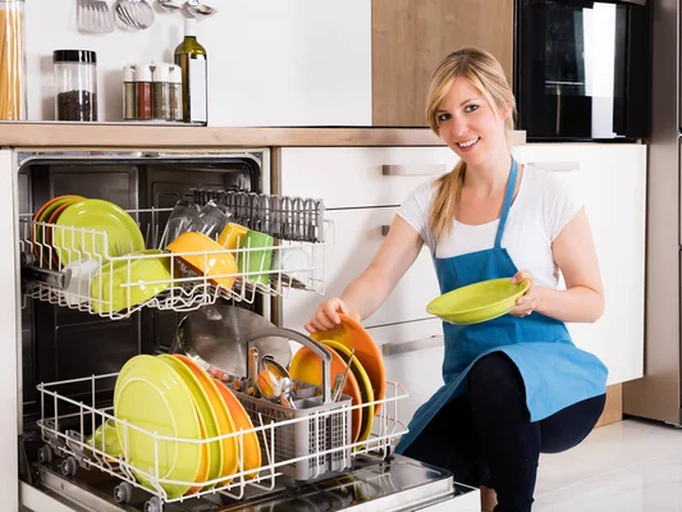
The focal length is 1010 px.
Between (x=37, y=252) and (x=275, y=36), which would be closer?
(x=37, y=252)

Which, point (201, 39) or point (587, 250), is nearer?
point (587, 250)

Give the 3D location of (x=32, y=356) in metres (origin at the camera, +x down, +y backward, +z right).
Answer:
(0.19, -1.95, -0.59)

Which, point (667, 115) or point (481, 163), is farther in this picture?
point (667, 115)

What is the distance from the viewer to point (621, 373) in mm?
2894

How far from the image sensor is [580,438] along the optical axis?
2.03m

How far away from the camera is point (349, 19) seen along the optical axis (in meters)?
2.83

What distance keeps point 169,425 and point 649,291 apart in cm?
193

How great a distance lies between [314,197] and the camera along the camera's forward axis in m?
2.04

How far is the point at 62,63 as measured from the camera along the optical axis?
2.11m

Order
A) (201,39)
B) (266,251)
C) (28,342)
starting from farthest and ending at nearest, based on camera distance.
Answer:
1. (201,39)
2. (28,342)
3. (266,251)

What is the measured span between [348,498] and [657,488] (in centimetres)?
124

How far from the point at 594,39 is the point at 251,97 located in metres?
0.98

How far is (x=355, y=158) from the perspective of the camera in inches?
83.3

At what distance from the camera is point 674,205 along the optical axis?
287 cm

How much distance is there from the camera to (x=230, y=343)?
6.10 feet

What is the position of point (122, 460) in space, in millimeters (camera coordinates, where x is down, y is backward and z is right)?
(299, -1483, -321)

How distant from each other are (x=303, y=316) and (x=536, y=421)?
1.68 feet

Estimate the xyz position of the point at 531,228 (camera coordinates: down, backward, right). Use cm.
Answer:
(-6, -203, 38)

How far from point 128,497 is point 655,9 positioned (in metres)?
2.16

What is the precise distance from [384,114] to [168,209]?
107 cm

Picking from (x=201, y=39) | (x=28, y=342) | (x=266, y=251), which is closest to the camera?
(x=266, y=251)

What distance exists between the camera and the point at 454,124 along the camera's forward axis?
80.2 inches
